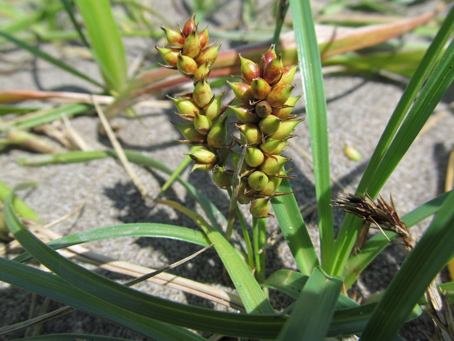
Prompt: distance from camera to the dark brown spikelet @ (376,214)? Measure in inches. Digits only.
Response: 2.4

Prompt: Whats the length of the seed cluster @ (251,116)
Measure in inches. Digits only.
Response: 1.4

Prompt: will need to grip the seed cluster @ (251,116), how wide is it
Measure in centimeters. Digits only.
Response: 2.2

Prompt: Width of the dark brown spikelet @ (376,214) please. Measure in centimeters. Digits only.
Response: 0.6

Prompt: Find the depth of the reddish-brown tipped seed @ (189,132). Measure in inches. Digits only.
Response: 2.5

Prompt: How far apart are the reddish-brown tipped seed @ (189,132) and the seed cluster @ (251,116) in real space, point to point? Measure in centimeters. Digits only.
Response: 1.3

